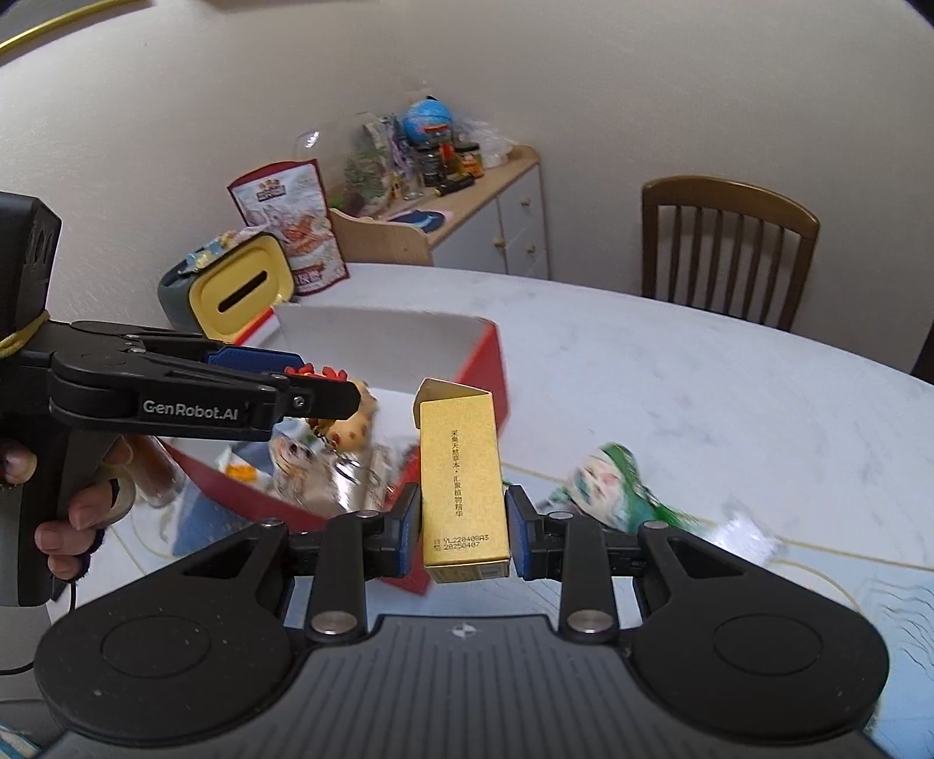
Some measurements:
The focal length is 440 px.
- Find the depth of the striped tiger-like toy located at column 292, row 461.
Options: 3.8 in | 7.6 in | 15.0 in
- 15.0 in
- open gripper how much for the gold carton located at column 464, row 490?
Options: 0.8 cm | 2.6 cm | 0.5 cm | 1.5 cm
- 2.6 cm
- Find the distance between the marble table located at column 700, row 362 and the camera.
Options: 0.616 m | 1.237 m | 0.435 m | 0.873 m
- 0.435 m
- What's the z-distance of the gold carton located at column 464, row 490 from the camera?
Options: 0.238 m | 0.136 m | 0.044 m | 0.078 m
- 0.136 m
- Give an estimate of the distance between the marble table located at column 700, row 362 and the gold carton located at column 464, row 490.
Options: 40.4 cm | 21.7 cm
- 40.4 cm
